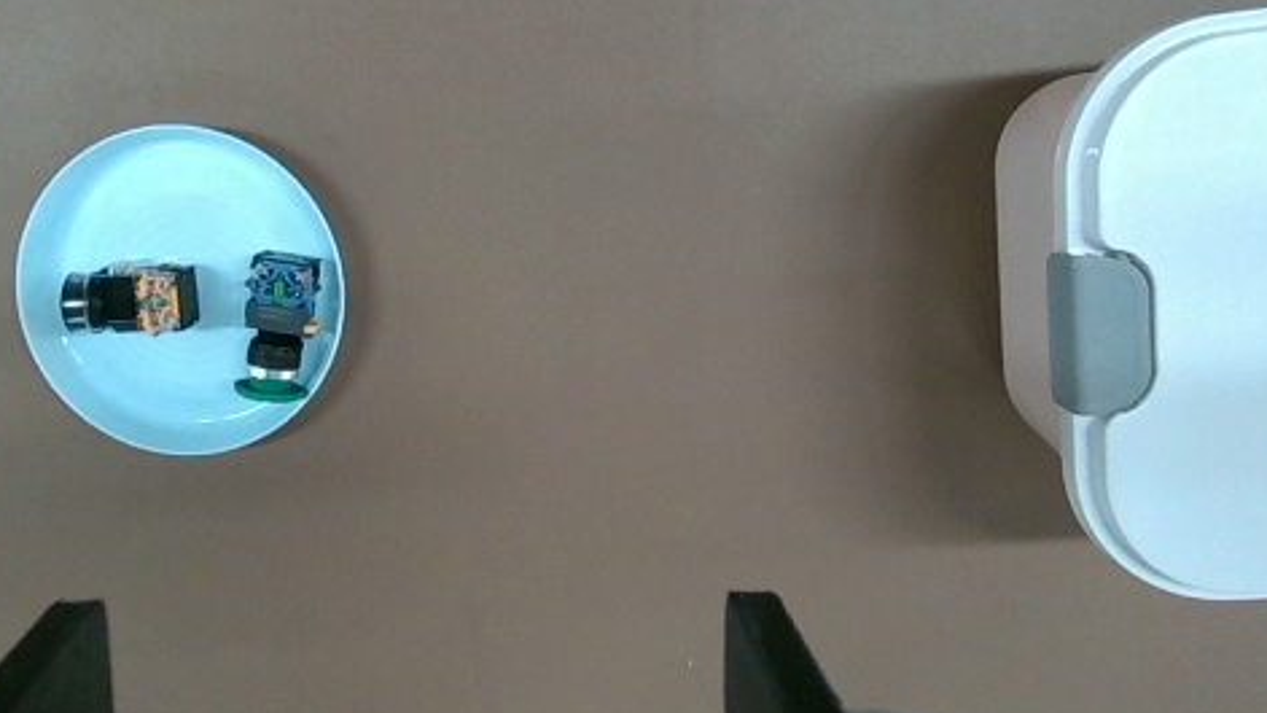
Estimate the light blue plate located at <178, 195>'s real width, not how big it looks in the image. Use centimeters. 18.3 cm
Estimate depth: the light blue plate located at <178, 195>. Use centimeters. 57.9 cm
